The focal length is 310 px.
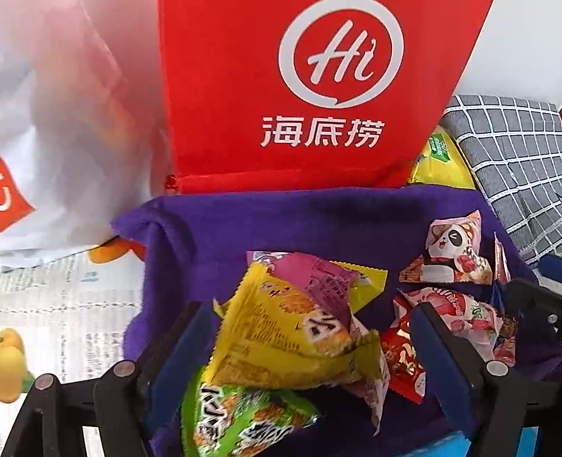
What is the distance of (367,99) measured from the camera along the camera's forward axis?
201 mm

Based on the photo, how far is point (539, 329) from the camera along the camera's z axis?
200mm

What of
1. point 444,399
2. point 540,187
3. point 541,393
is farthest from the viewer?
point 540,187

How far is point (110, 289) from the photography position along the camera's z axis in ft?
0.71

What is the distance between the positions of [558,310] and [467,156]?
0.757 ft

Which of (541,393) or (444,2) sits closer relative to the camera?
(541,393)

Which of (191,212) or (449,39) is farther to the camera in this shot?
(191,212)

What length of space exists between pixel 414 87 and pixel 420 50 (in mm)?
32

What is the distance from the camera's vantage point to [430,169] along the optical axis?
29.4 centimetres

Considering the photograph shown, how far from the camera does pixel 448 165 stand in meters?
0.30

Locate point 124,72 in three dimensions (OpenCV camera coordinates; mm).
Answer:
(-150, -143, 234)

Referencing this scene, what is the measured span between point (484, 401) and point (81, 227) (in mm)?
255

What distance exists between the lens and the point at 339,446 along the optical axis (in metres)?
0.16

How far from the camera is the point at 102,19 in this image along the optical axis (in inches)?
7.31

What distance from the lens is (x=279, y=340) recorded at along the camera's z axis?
13.2 cm

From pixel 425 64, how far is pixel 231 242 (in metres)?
0.20

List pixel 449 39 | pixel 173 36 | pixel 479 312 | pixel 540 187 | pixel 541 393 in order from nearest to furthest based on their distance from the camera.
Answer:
1. pixel 541 393
2. pixel 173 36
3. pixel 449 39
4. pixel 479 312
5. pixel 540 187

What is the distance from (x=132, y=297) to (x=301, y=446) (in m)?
0.16

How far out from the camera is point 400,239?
0.28 meters

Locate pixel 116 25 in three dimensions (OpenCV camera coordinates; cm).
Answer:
(-14.8, -17.3, 19.6)

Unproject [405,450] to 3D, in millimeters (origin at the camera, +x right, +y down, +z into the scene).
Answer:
(66, 125, 128)

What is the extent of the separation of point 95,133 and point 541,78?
1.974ft

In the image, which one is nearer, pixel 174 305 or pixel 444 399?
pixel 444 399
